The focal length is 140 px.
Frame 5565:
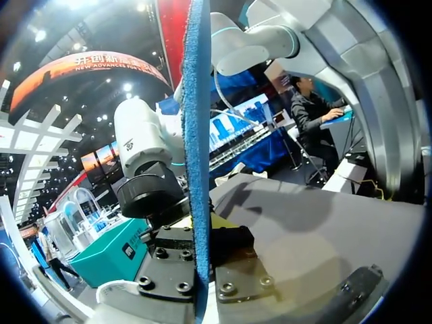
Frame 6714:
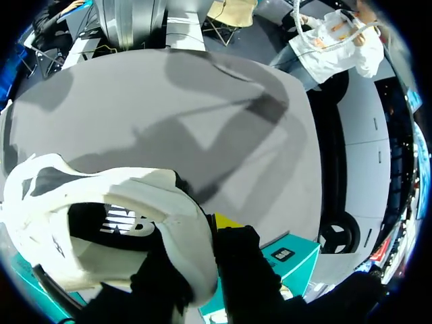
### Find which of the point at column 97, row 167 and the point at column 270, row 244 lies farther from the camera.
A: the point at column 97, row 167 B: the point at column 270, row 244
B: the point at column 270, row 244

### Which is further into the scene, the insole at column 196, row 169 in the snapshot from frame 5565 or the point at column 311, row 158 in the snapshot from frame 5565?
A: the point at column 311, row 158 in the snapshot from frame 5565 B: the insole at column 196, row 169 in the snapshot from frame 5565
A: the point at column 311, row 158 in the snapshot from frame 5565

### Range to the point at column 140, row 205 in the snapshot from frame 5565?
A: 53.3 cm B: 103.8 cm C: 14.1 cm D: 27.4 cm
C: 14.1 cm

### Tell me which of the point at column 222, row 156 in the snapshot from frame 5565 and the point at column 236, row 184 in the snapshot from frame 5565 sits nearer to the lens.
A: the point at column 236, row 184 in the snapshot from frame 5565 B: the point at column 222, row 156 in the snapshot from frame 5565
A: the point at column 236, row 184 in the snapshot from frame 5565

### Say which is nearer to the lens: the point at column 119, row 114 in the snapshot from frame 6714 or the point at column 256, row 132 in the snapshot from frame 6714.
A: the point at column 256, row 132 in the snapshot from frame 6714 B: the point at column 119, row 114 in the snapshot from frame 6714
B: the point at column 119, row 114 in the snapshot from frame 6714

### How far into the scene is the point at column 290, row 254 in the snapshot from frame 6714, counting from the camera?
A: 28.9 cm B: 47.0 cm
A: 28.9 cm

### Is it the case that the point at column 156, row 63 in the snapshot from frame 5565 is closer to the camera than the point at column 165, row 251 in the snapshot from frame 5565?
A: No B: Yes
A: No

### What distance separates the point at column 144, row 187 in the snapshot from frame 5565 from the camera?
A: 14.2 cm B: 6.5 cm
A: 14.2 cm

